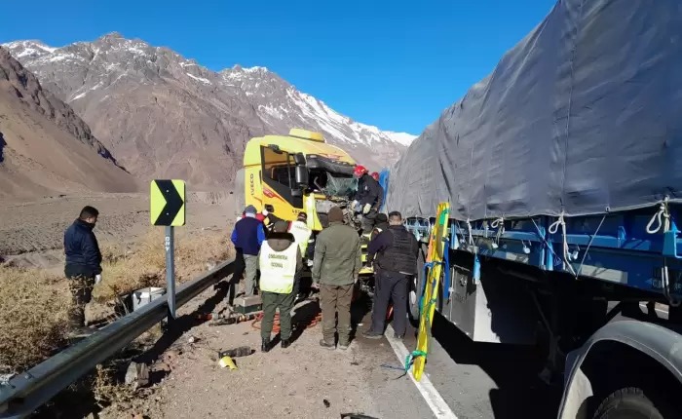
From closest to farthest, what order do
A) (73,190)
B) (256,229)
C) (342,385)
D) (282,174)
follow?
1. (342,385)
2. (256,229)
3. (282,174)
4. (73,190)

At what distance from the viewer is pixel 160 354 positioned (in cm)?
629

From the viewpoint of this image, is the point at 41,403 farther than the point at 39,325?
No

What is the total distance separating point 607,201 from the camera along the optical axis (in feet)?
9.75

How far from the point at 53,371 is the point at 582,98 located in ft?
13.6

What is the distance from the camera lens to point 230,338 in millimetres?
7312

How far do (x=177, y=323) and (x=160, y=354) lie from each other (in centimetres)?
152

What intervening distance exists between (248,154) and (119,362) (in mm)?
7930

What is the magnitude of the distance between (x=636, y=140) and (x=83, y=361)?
436 cm

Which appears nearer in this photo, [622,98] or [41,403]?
[622,98]

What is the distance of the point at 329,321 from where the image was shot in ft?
23.1

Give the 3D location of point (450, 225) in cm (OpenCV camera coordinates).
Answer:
(131, 19, 619)

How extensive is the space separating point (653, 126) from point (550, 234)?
111 centimetres

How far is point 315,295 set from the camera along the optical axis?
35.1ft

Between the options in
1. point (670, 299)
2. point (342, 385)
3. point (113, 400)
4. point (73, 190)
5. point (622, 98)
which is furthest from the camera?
point (73, 190)

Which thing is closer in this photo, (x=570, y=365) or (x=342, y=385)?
(x=570, y=365)

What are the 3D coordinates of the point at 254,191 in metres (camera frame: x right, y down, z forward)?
(-2.05, -0.43, 12.35)

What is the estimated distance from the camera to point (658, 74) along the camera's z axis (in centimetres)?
267

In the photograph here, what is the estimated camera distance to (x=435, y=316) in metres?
8.73

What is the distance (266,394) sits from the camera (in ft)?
17.1

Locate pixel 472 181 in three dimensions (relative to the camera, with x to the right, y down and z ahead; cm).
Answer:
(141, -30, 556)

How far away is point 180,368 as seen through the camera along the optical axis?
5820 millimetres

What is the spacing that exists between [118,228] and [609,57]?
104 ft
